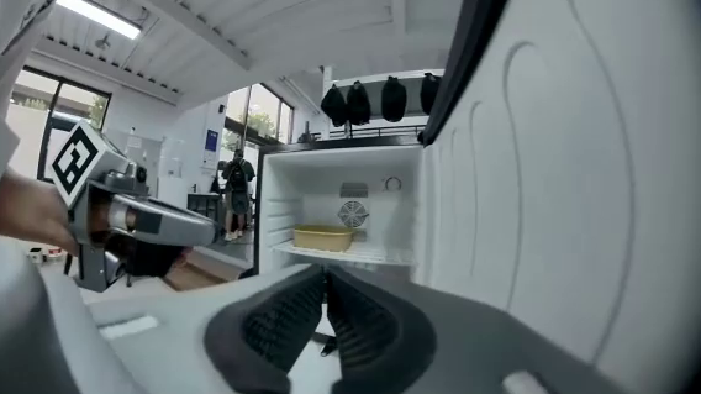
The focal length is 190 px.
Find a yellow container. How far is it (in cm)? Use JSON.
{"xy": [322, 238], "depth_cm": 46.2}
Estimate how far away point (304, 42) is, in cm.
204.6
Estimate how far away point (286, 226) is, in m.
0.54
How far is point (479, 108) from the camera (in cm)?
11.6
